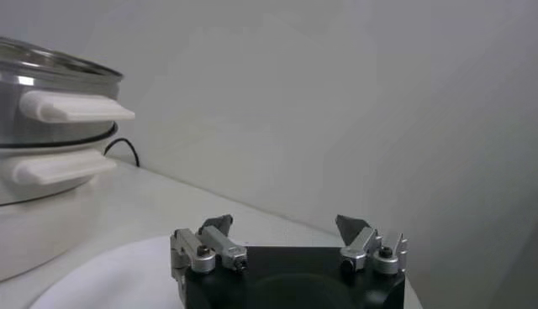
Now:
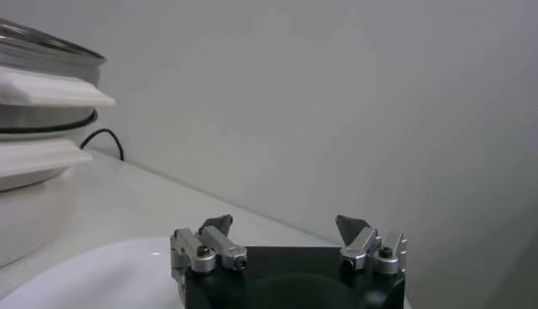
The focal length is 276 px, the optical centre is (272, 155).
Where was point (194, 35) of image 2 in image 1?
[201, 46]
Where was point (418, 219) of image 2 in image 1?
[421, 213]
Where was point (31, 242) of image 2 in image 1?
[65, 242]
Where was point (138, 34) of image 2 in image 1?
[148, 48]
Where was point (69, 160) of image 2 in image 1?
[96, 168]
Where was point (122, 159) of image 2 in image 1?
[137, 165]
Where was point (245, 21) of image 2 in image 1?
[248, 31]
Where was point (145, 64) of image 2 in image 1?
[156, 75]
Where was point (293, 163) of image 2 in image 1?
[299, 163]
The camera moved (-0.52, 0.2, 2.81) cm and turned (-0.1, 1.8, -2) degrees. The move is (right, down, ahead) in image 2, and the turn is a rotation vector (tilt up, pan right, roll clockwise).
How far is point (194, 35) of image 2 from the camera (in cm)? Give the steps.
Same point in image 1: (201, 46)
Lens distortion: small
With the camera's turn undone = (201, 46) rotated by (0.1, -1.8, 2) degrees = (196, 42)
Shift in y = 42 - 35 = 7 px, too small to triangulate
Depth by eye ≈ 54.5 cm
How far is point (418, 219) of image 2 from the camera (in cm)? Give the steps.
Same point in image 1: (421, 213)
Lens distortion: small
With the camera's turn undone = (421, 213) rotated by (0.1, -1.8, 2) degrees = (408, 216)
Shift in x = 408 - 418 = -10 px
Pixels from centre = 408 - 272 = 136 px
Depth = (focal length × move right - pixels from centre × move ahead) / shift = (276 × (-0.52) - 136 × 2.81) / (-10) = (-143.52 - 382.16) / (-10) = -525.68 / (-10) = 52.6 cm
